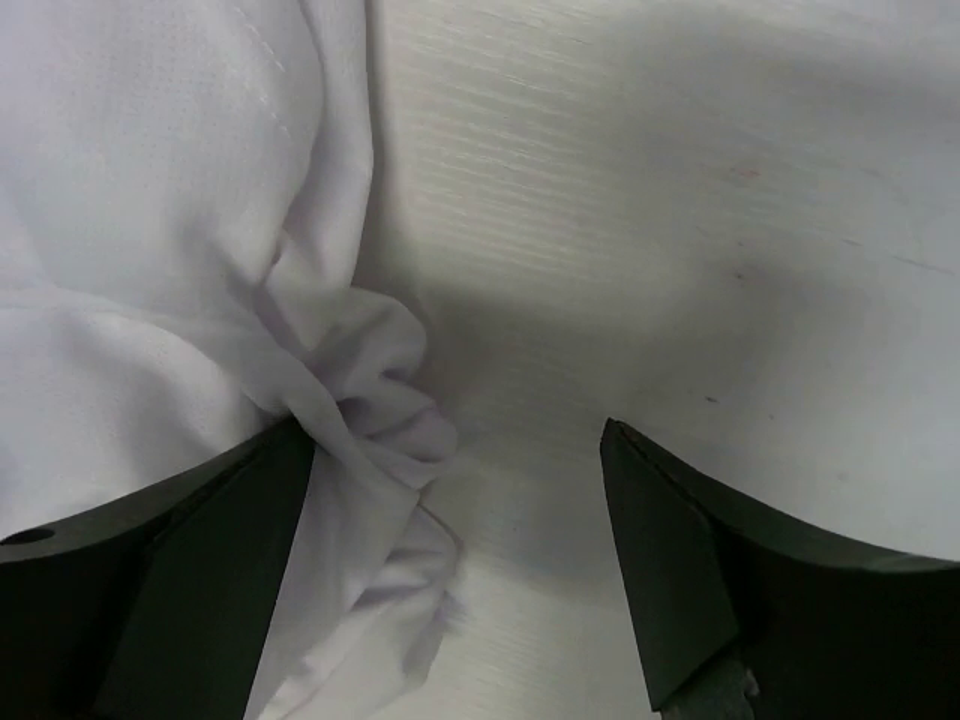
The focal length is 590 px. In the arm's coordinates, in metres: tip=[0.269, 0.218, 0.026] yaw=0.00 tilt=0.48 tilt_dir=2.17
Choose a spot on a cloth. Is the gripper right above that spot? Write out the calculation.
Cloth: pixel (188, 156)
Where the gripper would land: (469, 410)
Offset right in the picture ≈ -0.043 m
Offset up in the picture ≈ 0.068 m
Picture right, in the arm's axes = (cos(yaw), sin(yaw)) = (cos(0.00), sin(0.00)) = (1.000, 0.000)
Picture up, in the arm's axes = (-sin(yaw), cos(yaw)) = (0.000, 1.000)
Move = offset right × picture right + offset up × picture up = -0.043 × (1.000, 0.000) + 0.068 × (0.000, 1.000) = (-0.043, 0.068) m
Goal = tip + move = (0.269, 0.218) + (-0.043, 0.068) = (0.226, 0.286) m
Length of the move = √((-0.043)² + 0.068²) = 0.080 m
Lined up (within 0.02 m)? 0.080 ≥ 0.02, so no
